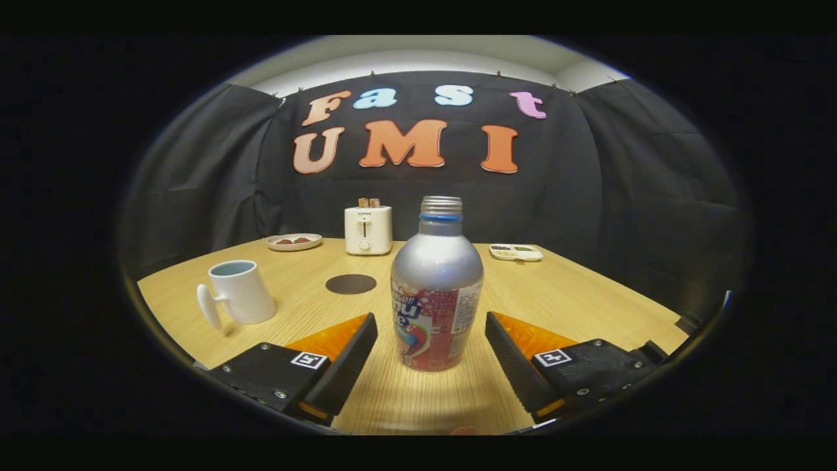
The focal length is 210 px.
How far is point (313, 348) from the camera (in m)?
0.09
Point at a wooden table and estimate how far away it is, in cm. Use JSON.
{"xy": [575, 301], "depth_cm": 31.0}
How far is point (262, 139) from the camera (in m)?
0.84
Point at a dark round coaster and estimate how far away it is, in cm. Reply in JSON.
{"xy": [350, 284], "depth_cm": 39.6}
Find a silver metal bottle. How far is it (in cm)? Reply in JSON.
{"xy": [436, 288], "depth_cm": 13.7}
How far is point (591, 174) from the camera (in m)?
0.73
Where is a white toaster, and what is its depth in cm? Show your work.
Pixel: (368, 229)
Edges: (344, 230), (392, 230)
Size in the image = 392 - 344 = 48 px
Real size ≈ 15.0 cm
Depth = focal length × real size / size in the image = 210 × 15.0 / 48 = 65.6 cm
